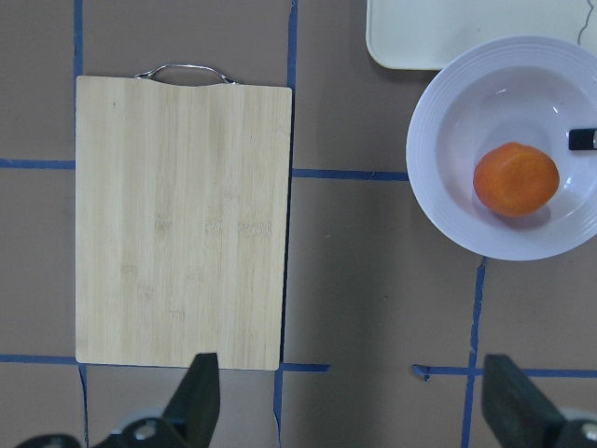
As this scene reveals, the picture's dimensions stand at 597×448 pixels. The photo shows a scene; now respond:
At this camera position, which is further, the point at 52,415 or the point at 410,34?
the point at 52,415

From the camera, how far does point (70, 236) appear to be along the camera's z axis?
1.669 feet

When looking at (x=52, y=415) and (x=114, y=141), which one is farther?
(x=52, y=415)

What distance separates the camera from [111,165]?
0.50 metres

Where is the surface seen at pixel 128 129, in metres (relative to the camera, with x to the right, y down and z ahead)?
(-0.196, -0.110, 0.492)

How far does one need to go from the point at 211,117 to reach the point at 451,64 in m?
0.26

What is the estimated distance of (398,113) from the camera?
0.50 meters

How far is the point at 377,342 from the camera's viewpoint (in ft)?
1.74

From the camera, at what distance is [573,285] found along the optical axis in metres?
0.53

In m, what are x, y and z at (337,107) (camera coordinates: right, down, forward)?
(0.042, -0.136, 0.498)

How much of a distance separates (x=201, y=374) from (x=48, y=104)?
47.9 centimetres

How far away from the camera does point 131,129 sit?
0.49 m

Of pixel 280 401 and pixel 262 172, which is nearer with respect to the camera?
pixel 262 172

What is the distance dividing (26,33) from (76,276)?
0.28 metres

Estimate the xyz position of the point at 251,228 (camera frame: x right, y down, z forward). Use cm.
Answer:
(-5.8, 0.3, 50.5)

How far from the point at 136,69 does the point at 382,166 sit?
0.991 feet

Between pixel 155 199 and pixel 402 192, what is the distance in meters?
0.29

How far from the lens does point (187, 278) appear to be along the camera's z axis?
50.9cm

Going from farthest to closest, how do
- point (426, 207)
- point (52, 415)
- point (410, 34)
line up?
point (52, 415), point (410, 34), point (426, 207)

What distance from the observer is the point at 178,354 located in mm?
518

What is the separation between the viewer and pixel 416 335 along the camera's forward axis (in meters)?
0.53

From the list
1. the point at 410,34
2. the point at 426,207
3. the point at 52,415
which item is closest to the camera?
the point at 426,207

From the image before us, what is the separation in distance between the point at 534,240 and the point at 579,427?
0.39 meters
